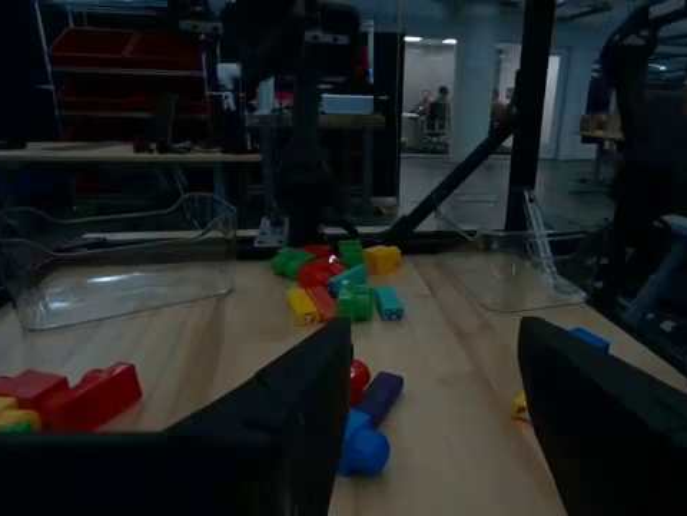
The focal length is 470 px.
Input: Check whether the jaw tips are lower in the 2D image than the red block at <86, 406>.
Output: no
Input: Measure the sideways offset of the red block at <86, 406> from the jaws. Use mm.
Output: 248 mm to the left
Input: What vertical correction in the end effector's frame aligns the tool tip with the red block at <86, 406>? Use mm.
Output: 166 mm down
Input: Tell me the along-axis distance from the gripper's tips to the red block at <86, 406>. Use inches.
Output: 7.6 in
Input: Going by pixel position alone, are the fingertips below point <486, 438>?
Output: no
